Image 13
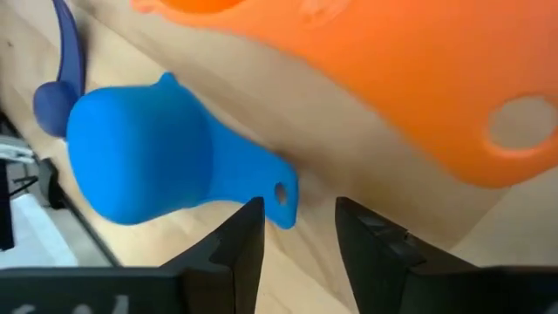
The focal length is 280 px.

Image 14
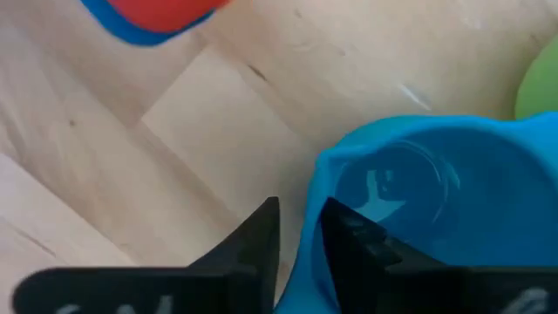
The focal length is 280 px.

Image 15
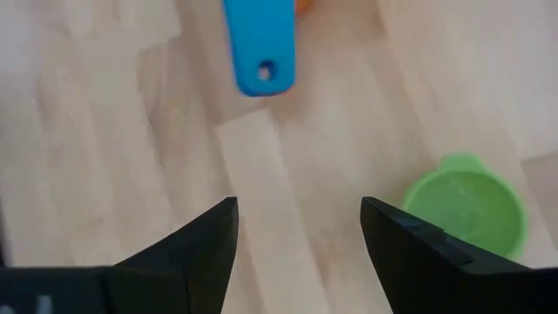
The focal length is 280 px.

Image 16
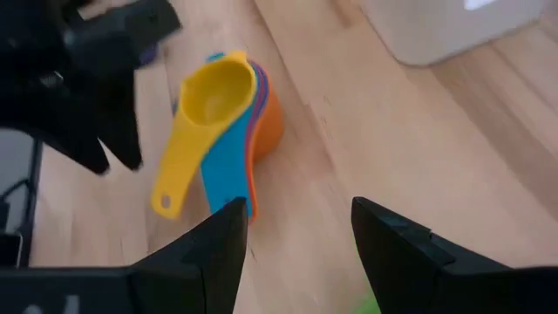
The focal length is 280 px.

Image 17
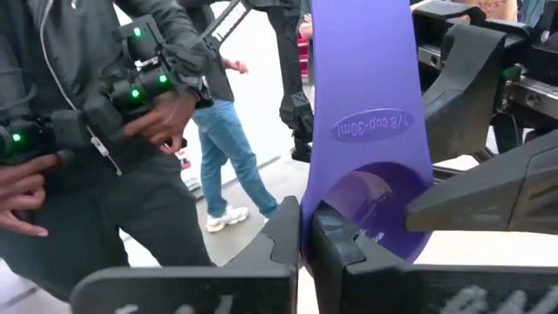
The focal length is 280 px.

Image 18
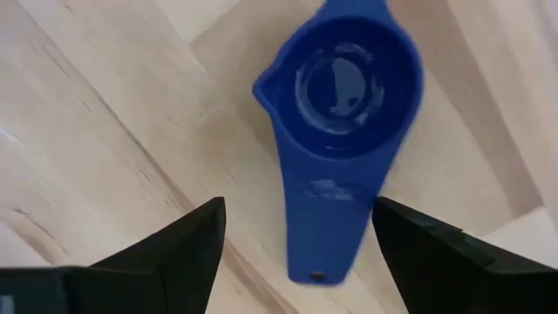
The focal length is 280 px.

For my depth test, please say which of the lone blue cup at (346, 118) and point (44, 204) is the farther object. Point (44, 204).
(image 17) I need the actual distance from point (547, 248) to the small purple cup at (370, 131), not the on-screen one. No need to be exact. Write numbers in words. Four hundred fifty-five millimetres.
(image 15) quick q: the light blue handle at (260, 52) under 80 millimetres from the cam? No.
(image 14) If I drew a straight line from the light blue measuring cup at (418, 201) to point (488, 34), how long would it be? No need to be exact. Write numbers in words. Sixty-two millimetres.
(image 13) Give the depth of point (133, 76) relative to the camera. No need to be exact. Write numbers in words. One hundred eighty-one millimetres.
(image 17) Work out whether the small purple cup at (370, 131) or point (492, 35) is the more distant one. Point (492, 35).
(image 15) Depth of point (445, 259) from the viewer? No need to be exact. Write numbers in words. Sixty-one millimetres.
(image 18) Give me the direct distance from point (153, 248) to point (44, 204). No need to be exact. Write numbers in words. One hundred nineteen millimetres.
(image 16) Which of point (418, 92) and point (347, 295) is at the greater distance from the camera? Point (418, 92).
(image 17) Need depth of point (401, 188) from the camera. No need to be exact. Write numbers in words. One hundred seven millimetres.
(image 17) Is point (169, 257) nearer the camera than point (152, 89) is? No.
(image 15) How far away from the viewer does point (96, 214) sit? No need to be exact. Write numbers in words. Two hundred twelve millimetres.
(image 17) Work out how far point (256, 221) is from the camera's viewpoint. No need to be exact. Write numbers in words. One thousand eight hundred eighty-four millimetres.
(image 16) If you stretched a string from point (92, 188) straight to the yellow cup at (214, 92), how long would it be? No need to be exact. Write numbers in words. One hundred eighty-three millimetres.
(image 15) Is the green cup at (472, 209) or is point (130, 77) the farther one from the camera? Point (130, 77).
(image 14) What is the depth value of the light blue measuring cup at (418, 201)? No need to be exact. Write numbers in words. One hundred seven millimetres.
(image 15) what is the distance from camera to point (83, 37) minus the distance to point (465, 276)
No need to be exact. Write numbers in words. One hundred seventy-two millimetres.
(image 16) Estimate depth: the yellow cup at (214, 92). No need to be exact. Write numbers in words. Two hundred thirty-nine millimetres.
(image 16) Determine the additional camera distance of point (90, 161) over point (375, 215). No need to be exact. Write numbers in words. One hundred nineteen millimetres.
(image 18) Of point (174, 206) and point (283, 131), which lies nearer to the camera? Point (283, 131).
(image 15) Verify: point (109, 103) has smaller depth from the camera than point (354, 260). No.
